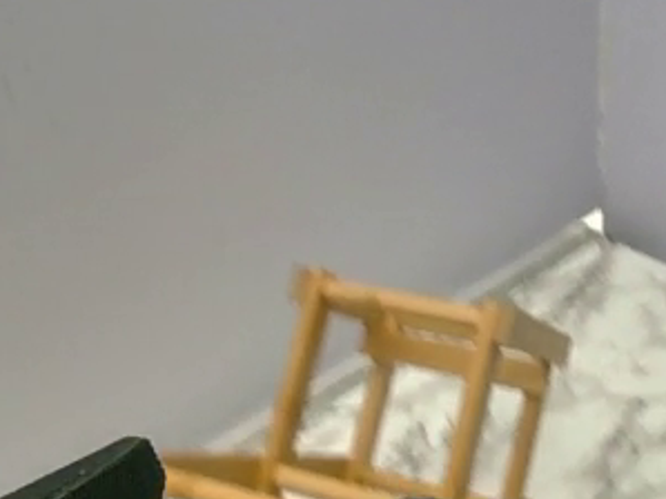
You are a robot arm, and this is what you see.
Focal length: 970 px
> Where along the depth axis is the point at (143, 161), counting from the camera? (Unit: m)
0.676 meters
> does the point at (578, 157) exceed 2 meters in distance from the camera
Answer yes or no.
No
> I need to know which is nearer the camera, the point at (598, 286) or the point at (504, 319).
The point at (504, 319)
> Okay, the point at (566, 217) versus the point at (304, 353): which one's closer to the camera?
The point at (304, 353)
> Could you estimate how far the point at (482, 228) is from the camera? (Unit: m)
0.909 meters
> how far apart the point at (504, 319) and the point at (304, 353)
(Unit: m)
0.115 meters
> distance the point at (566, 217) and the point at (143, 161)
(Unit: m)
0.480 meters
